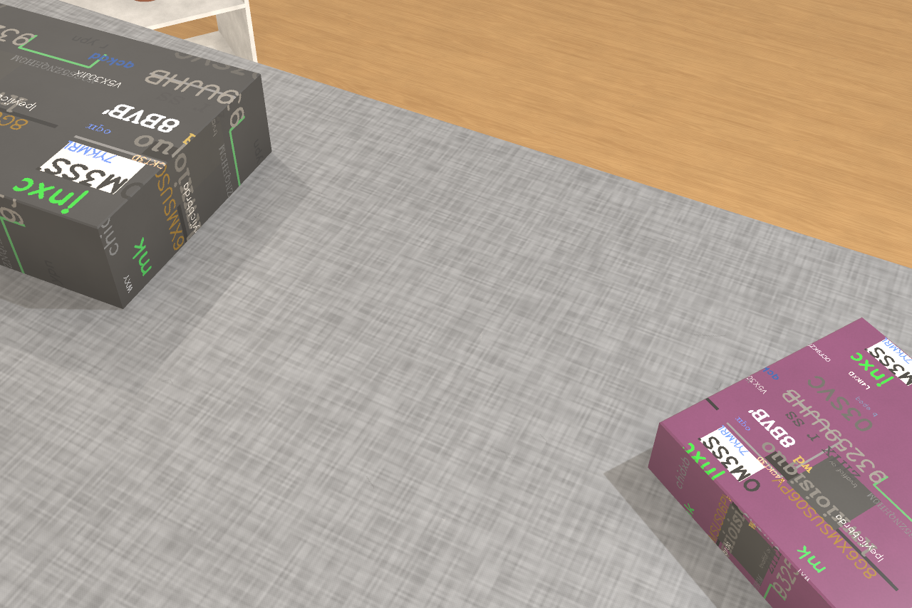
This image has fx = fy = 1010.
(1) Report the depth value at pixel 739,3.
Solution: approx. 236.7 cm
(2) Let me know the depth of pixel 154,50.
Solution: approx. 61.0 cm
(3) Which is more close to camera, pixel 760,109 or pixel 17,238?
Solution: pixel 17,238
